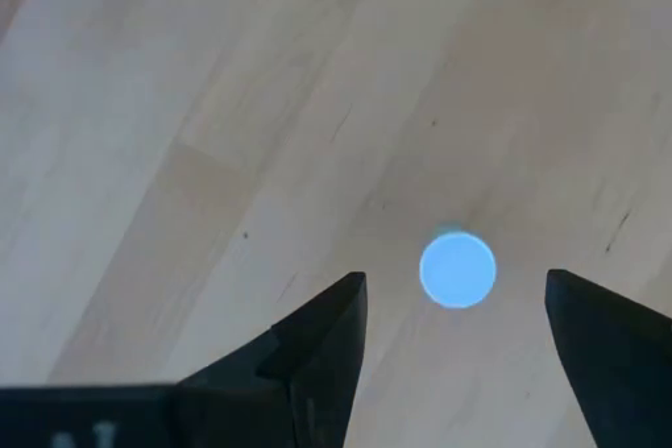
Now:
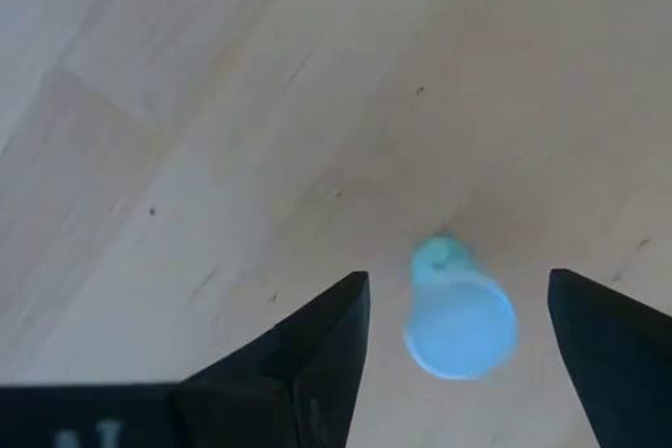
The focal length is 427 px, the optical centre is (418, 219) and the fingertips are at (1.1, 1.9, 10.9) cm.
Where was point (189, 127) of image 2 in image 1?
[270, 169]
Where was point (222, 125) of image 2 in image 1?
[293, 165]
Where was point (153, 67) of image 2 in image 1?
[244, 128]
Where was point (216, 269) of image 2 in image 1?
[296, 274]
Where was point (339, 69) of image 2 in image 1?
[376, 114]
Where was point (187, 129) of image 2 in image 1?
[269, 171]
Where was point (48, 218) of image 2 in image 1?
[172, 248]
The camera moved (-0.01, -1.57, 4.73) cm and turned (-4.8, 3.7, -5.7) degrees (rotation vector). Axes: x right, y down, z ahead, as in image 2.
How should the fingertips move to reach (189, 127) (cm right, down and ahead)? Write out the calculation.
Match in image 1: (270, 169)
Lens distortion: small
Corrected for the turn = (270, 169) rotated by (4.8, -3.7, 5.7) degrees = (244, 114)
Parallax in x = 244 - 189 = 55 px
Pixels from centre = 244 - 418 = -174 px
Depth = (focal length * move right - pixels from centre * move ahead) / parallax = (427 * (-0.01) - (-174) * 4.73) / 55 = (-4.27 - (-823.02)) / 55 = 818.75 / 55 = 14.9 cm
Right of the camera = (x - centre x) * depth / focal length = (189 - 418) * 14.9 / 427 = -8.0 cm
Down from the camera = (y - centre y) * depth / focal length = (127 - 219) * 14.9 / 427 = -3.2 cm
Offset = (right, down, depth) - fingertips = (-8.0, -3.2, 14.9) - (1.1, 1.9, 10.9) = (-9.1, -5.1, 4.0) cm
Between the fingers? no
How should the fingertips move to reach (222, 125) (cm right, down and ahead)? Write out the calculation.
Match in image 1: (293, 165)
Lens distortion: small
Corrected for the turn = (293, 165) rotated by (4.8, -3.7, 5.7) degrees = (268, 113)
Parallax in x = 268 - 222 = 46 px
Pixels from centre = 268 - 418 = -150 px
Depth = (focal length * move right - pixels from centre * move ahead) / parallax = (427 * (-0.01) - (-150) * 4.73) / 46 = (-4.27 - (-709.5)) / 46 = 705.23 / 46 = 15.3 cm
Right of the camera = (x - centre x) * depth / focal length = (222 - 418) * 15.3 / 427 = -7.0 cm
Down from the camera = (y - centre y) * depth / focal length = (125 - 219) * 15.3 / 427 = -3.4 cm
Offset = (right, down, depth) - fingertips = (-7.0, -3.4, 15.3) - (1.1, 1.9, 10.9) = (-8.1, -5.3, 4.4) cm
Between the fingers? no
